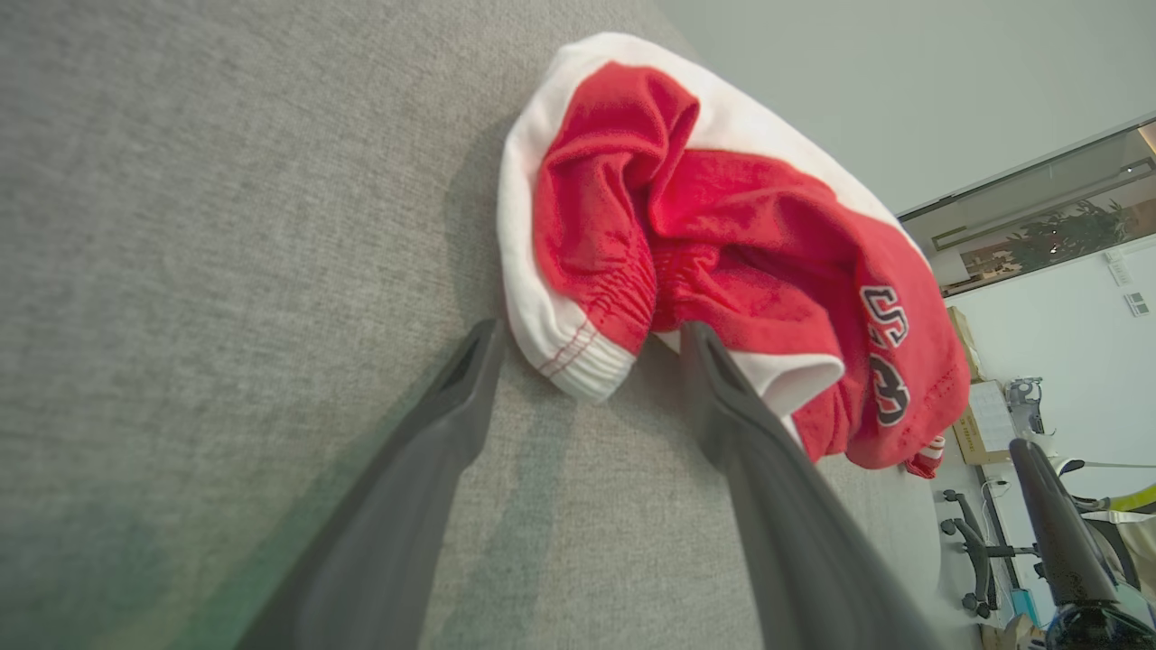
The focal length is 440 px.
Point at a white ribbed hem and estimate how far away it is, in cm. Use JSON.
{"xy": [578, 366], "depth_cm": 10.0}
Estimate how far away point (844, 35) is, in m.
0.687
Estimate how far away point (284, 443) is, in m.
0.078
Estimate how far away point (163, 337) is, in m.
0.070
